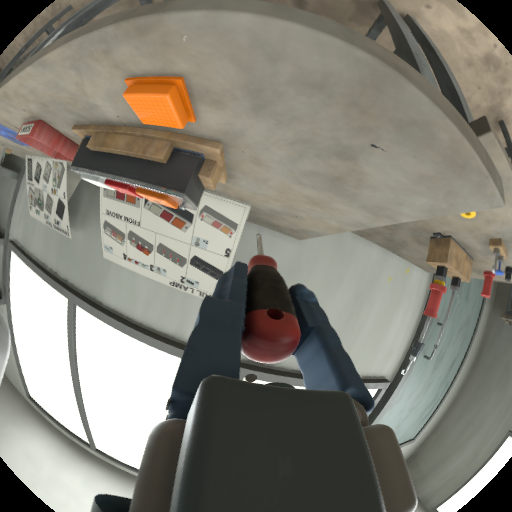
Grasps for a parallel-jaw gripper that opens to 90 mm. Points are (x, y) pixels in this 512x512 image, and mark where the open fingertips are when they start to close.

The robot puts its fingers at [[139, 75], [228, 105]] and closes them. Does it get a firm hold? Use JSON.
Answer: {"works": false, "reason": "slips"}

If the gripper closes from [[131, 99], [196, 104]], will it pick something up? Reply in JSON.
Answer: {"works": true}

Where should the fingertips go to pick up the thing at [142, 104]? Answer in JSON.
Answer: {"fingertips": [[120, 82], [199, 104]]}

